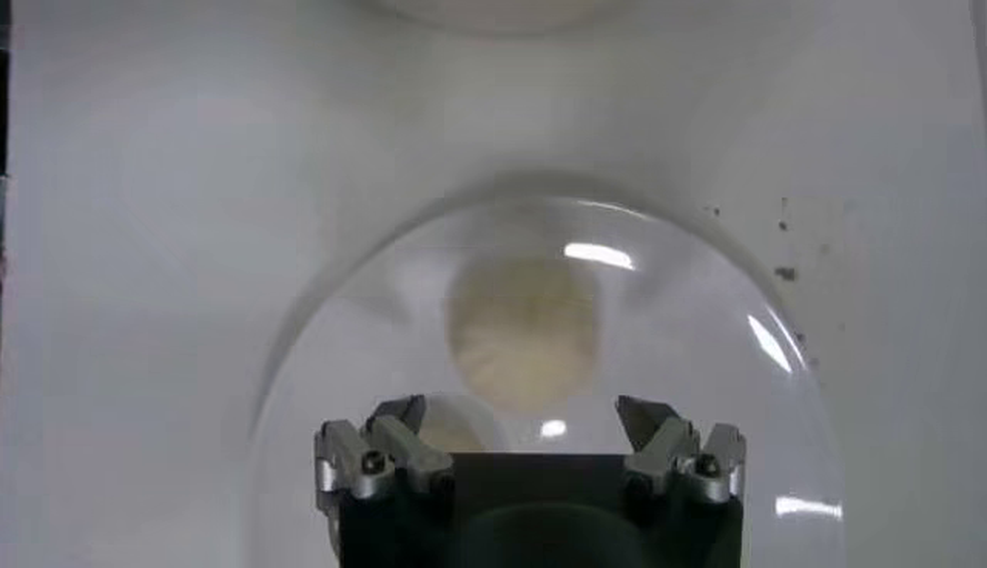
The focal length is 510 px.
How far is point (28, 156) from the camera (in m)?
0.262
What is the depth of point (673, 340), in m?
0.274
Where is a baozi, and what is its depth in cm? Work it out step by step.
Pixel: (522, 327)
Endpoints: (522, 252), (522, 414)
Apparent span = 414 - 252 = 162 px
Real span ≈ 8.6 cm
Depth = focal length * real span / apparent span = 510 * 8.6 / 162 = 27.1 cm
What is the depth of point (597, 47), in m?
0.288
